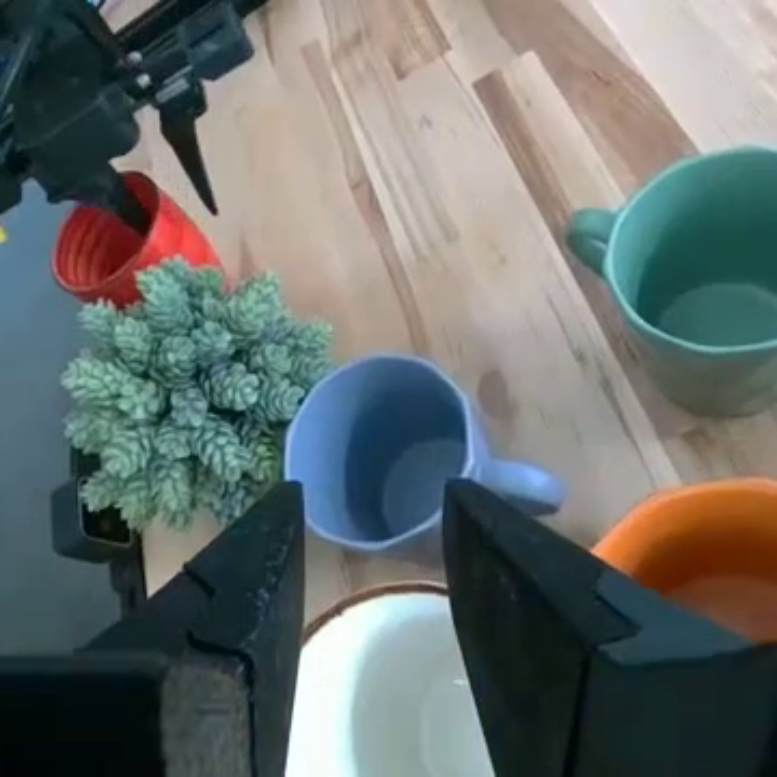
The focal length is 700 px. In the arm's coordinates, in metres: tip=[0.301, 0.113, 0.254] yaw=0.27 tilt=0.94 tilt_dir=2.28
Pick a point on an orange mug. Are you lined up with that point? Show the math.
Orange mug: at (765, 557)
Where the gripper would land if lowered vertically: (626, 657)
Error right in the picture ≈ 0.059 m
Error up in the picture ≈ 0.021 m
Picture right, in the arm's axes = (cos(yaw), sin(yaw)) = (cos(0.27), sin(0.27)) = (0.964, 0.267)
Picture up, in the arm's axes = (-sin(yaw), cos(yaw)) = (-0.267, 0.964)
Move = error right · picture right + error up · picture up = 0.059 · (0.964, 0.267) + 0.021 · (-0.267, 0.964) = (0.051, 0.036) m
New position = tip + move = (0.301, 0.113) + (0.051, 0.036) = (0.352, 0.149) m
Distance to move = √(0.051² + 0.036²) = 0.062 m
Lined up (within 0.02 m)? 0.062 ≥ 0.02, so no
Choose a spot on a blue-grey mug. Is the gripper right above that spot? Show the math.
Blue-grey mug: at (387, 432)
Where the gripper would land if lowered vertically: (626, 657)
Error right in the picture ≈ -0.092 m
Error up in the picture ≈ 0.113 m
Picture right, in the arm's axes = (cos(yaw), sin(yaw)) = (cos(0.27), sin(0.27)) = (0.964, 0.267)
Picture up, in the arm's axes = (-sin(yaw), cos(yaw)) = (-0.267, 0.964)
Move = error right · picture right + error up · picture up = -0.092 · (0.964, 0.267) + 0.113 · (-0.267, 0.964) = (-0.119, 0.084) m
New position = tip + move = (0.301, 0.113) + (-0.119, 0.084) = (0.182, 0.197) m
Distance to move = √((-0.119)² + 0.084²) = 0.146 m
Lined up (within 0.02 m)? 0.146 ≥ 0.02, so no
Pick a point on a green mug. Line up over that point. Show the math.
Green mug: at (732, 251)
Where the gripper would land if lowered vertically: (626, 657)
Error right in the picture ≈ 0.082 m
Error up in the picture ≈ 0.169 m
Picture right, in the arm's axes = (cos(yaw), sin(yaw)) = (cos(0.27), sin(0.27)) = (0.964, 0.267)
Picture up, in the arm's axes = (-sin(yaw), cos(yaw)) = (-0.267, 0.964)
Move = error right · picture right + error up · picture up = 0.082 · (0.964, 0.267) + 0.169 · (-0.267, 0.964) = (0.034, 0.185) m
New position = tip + move = (0.301, 0.113) + (0.034, 0.185) = (0.335, 0.298) m
Distance to move = √(0.034² + 0.185²) = 0.188 m
Lined up before moving (within 0.02 m)? 0.188 ≥ 0.02, so no
